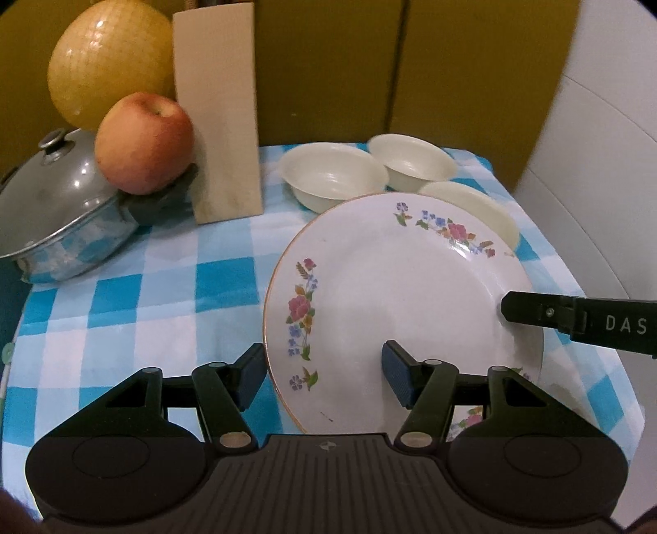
(1) Find the distance between the checked tablecloth at <164, 296> and the apple at <143, 141>.
Solution: 132 millimetres
(2) What's the z-distance of the checked tablecloth at <164, 296> from the camera?
Solution: 240 millimetres
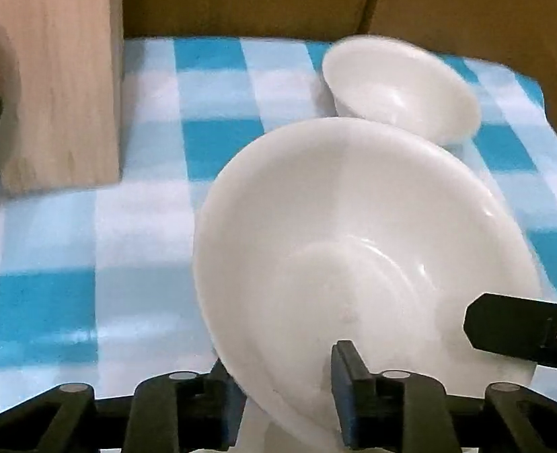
(3) Find the distance between the blue-checked tablecloth at <26, 314> and the white plate at <363, 244>.
Solution: 169 millimetres
(4) What's the z-distance of the blue-checked tablecloth at <26, 314> from the camera?
Solution: 228 millimetres
